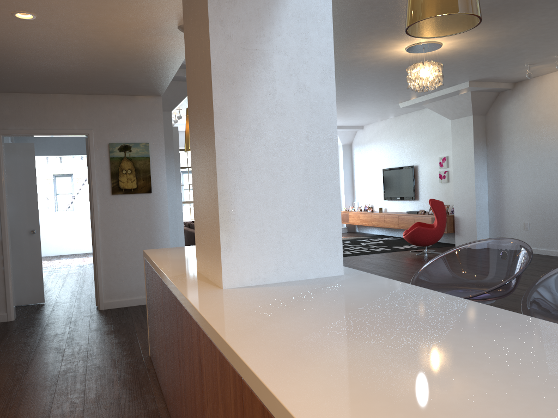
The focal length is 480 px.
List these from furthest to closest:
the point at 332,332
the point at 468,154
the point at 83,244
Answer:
the point at 83,244
the point at 468,154
the point at 332,332

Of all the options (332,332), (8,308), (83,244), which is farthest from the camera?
(83,244)

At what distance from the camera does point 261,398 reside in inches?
42.6

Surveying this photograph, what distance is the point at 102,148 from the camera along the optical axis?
5.62 meters

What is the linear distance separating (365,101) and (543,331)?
8712mm

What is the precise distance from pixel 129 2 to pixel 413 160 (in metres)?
9.30

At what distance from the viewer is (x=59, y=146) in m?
7.99

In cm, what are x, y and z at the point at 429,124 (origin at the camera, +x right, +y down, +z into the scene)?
(335, -187, 1075)

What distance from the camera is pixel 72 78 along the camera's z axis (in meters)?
4.80

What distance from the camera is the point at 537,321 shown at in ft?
4.67

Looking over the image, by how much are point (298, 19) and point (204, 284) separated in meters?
1.31

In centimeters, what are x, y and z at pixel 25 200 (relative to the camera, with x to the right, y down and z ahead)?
(-318, -11, 606)

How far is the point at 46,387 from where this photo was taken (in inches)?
132

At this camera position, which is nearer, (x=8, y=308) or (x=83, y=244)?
(x=8, y=308)

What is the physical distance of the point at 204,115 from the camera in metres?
2.28

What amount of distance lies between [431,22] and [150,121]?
5.15m

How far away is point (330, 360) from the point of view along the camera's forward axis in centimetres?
118

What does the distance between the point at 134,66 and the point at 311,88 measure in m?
2.77

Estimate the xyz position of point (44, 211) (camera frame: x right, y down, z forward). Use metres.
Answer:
(-12.63, 0.13, 26.07)

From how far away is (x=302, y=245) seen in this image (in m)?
2.26

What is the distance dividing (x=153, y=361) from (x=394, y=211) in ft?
31.1

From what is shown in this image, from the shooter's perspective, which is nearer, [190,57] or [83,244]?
[190,57]

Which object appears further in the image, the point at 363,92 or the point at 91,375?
the point at 363,92
